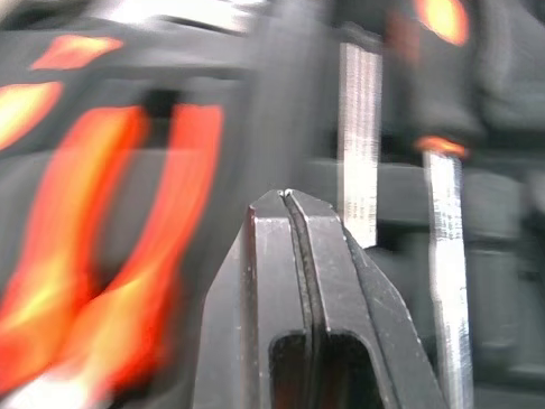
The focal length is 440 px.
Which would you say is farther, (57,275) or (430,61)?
(430,61)

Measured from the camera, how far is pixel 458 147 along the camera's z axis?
131mm

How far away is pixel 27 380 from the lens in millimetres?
100

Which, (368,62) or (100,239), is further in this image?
(368,62)

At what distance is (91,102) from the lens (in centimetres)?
15.5

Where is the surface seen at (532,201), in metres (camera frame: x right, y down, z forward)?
(0.066, -0.001, 0.115)

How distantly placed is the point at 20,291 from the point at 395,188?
10.2 centimetres

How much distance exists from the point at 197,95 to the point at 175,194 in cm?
4.2

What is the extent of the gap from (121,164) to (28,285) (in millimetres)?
47

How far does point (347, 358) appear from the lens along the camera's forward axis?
6.9 cm

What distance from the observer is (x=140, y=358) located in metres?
0.101

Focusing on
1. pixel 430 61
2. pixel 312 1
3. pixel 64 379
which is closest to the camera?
pixel 64 379

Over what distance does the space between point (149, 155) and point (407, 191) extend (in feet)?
0.263

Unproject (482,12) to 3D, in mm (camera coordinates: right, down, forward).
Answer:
(75, -68, 156)

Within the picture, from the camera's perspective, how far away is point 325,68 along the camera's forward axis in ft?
0.515

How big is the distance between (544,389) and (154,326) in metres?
0.087

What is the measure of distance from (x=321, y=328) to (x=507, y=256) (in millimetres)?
64

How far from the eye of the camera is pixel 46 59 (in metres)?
0.168

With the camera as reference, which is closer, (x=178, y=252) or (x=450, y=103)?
(x=178, y=252)

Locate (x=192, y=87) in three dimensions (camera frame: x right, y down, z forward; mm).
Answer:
(-29, -41, 153)

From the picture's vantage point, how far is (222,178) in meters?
0.123

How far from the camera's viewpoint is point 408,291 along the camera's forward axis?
0.102m

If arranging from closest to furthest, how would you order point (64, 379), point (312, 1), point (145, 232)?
point (64, 379)
point (145, 232)
point (312, 1)
